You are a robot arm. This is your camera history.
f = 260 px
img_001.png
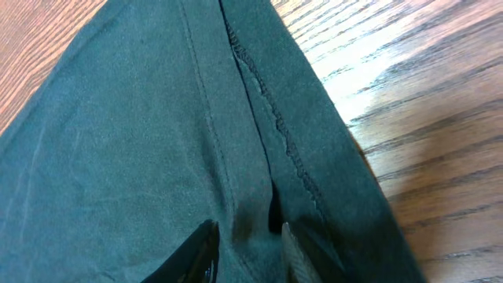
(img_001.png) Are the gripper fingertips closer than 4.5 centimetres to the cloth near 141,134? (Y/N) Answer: N.
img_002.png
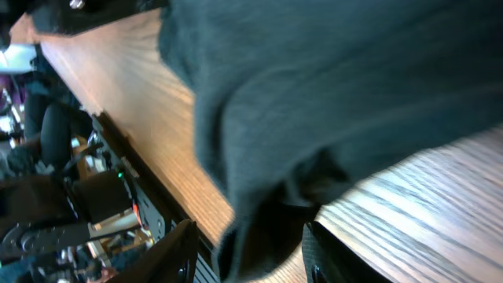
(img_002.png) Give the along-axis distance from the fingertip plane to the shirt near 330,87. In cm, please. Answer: About 4.8 centimetres.
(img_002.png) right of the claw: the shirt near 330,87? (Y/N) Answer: Y.
